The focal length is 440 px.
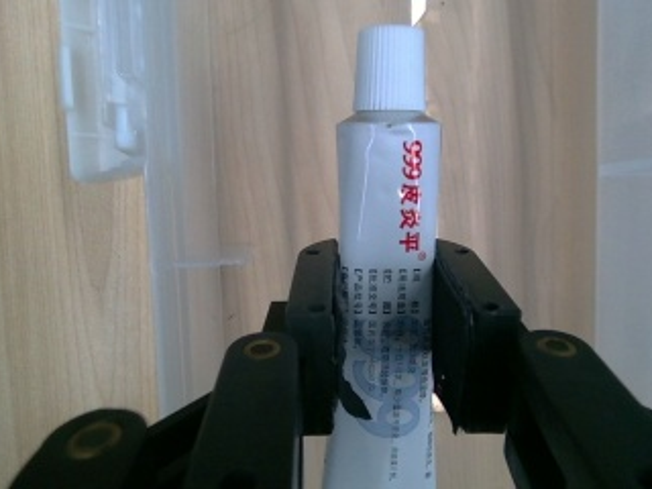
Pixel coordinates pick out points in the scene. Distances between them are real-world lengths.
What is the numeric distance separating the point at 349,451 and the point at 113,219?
0.158 m

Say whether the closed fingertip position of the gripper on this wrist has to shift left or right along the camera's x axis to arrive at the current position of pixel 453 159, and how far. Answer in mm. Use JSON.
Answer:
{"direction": "right", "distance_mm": 51}

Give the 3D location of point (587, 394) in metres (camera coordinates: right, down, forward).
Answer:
(0.036, 0.021, 0.059)

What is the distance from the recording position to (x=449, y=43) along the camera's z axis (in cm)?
21.9

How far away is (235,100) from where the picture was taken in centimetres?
20.8

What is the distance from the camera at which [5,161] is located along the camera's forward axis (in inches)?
7.73

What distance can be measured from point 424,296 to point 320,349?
0.028 m

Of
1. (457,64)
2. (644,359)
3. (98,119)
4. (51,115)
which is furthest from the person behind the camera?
(644,359)

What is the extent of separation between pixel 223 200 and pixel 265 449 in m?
0.168

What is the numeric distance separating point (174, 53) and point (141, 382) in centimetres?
15.2

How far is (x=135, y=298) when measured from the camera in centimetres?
20.7

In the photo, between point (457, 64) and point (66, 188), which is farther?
point (457, 64)

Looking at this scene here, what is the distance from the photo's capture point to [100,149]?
0.481ft

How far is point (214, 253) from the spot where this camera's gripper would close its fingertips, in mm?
119

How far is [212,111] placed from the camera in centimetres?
20.7

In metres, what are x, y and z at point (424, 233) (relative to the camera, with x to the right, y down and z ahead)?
(0.021, -0.002, 0.092)

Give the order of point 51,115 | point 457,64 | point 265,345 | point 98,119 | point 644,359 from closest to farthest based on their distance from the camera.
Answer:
point 265,345
point 98,119
point 51,115
point 457,64
point 644,359

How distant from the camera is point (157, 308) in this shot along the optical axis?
0.209 meters

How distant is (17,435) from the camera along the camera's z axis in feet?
0.666

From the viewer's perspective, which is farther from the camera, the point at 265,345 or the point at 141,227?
the point at 141,227

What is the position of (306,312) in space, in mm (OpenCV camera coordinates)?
(-3, 12, 78)

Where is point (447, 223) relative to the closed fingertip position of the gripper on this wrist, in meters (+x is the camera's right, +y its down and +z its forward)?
(0.048, -0.018, 0.113)

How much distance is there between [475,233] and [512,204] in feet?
0.083

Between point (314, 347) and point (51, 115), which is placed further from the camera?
point (51, 115)

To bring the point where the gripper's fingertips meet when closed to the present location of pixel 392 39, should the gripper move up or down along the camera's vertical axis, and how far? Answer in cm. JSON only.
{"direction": "up", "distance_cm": 4.9}

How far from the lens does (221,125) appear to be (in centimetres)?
20.8

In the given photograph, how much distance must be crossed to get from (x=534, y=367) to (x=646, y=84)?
0.248 metres
